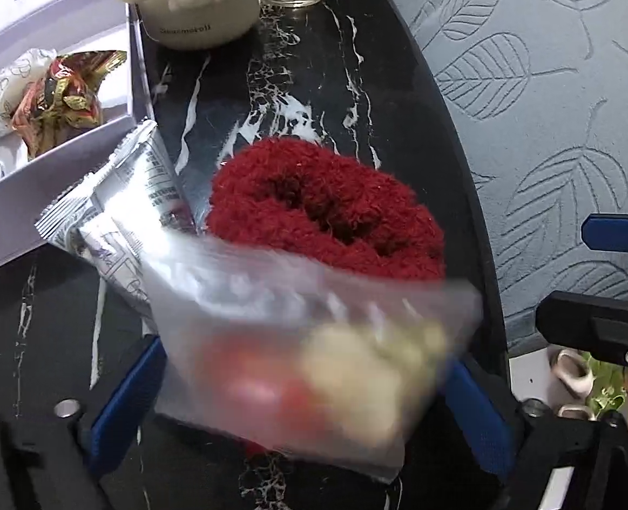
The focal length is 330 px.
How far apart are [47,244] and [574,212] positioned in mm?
352

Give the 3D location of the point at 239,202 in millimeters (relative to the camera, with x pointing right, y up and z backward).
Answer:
(-25, 18, -111)

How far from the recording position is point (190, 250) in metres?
0.09

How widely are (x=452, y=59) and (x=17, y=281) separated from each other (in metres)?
0.42

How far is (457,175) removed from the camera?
193mm

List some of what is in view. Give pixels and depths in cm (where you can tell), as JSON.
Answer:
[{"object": "open lilac box", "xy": [1, 136]}, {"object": "black marble table", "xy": [310, 56], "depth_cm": 21.9}, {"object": "clear plastic bag", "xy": [314, 353]}, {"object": "silver foil packet", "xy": [126, 206], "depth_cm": 9.8}, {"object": "fluffy red scrunchie", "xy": [326, 206], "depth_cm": 12.2}]

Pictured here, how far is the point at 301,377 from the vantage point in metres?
0.09

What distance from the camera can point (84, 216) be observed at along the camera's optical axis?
9.6 cm

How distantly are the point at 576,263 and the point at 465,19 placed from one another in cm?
27.0

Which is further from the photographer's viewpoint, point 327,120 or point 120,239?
point 327,120

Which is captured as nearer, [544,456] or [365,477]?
[544,456]

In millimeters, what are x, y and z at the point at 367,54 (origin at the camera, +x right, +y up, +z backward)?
(45, 159, -229)

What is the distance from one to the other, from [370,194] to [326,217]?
1.9cm

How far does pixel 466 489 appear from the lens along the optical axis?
0.414ft

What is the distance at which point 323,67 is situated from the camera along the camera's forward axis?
215mm

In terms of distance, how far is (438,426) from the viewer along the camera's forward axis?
5.44 inches

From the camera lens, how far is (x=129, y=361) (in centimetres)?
8.4

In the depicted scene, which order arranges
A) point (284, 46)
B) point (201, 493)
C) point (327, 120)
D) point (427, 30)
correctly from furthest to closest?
point (427, 30), point (284, 46), point (327, 120), point (201, 493)
